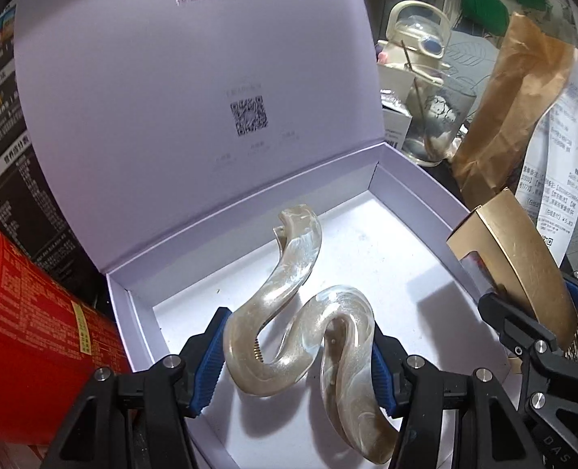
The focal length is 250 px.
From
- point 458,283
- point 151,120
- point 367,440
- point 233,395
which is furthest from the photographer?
point 458,283

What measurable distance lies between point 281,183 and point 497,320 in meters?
0.148

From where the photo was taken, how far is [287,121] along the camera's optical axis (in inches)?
5.27

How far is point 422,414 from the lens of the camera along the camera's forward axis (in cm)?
4.7

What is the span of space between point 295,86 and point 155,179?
9.2cm

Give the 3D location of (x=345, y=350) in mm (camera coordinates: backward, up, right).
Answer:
(-84, -43, 21)

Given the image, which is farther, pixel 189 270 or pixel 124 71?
pixel 189 270

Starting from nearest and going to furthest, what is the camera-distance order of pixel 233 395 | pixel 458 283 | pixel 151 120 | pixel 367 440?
pixel 367 440
pixel 151 120
pixel 233 395
pixel 458 283

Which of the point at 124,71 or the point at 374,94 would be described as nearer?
the point at 124,71

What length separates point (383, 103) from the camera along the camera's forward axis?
0.201m

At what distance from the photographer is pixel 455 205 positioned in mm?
151

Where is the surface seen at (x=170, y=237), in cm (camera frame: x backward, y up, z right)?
(-12.5, -0.1, -6.5)

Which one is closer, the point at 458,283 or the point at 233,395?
the point at 233,395

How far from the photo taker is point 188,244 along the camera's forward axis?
0.445 feet

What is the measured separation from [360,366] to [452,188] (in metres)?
0.255

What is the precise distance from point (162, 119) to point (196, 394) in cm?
11.5

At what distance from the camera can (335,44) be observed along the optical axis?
0.124m

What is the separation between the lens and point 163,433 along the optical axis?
0.135 ft

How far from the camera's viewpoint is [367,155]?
0.182 m

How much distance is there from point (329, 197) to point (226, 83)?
117 mm

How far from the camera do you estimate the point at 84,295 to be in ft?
0.448

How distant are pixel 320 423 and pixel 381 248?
0.135 m

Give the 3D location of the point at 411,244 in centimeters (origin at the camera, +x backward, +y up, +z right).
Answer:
(-19.0, -0.8, 10.2)
